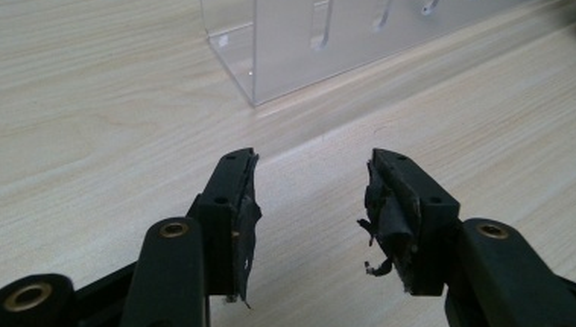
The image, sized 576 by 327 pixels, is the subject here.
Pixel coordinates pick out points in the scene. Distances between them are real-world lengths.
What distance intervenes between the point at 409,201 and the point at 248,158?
0.05 m

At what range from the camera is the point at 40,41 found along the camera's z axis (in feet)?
0.64

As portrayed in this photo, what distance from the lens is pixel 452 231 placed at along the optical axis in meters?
0.07

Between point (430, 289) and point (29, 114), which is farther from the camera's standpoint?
point (29, 114)

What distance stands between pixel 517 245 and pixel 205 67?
17.7 cm

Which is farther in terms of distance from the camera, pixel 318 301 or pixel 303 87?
pixel 303 87

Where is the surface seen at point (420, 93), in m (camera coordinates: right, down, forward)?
(0.081, -0.043, 0.202)

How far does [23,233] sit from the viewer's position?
0.14m

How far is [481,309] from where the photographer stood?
0.06 meters

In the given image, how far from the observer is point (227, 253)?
7.6 cm

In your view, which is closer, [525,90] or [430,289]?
[430,289]

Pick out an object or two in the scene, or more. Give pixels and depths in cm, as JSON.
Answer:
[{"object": "rack", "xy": [298, 40], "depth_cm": 15.4}]

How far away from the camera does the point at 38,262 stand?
0.13 metres

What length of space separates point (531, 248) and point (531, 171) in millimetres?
145

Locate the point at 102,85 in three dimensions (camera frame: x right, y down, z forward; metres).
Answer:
(-0.103, -0.043, 0.180)

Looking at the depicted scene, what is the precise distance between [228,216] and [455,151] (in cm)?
15.1

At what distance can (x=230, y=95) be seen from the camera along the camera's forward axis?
0.611 ft

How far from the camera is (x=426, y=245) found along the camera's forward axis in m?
0.07
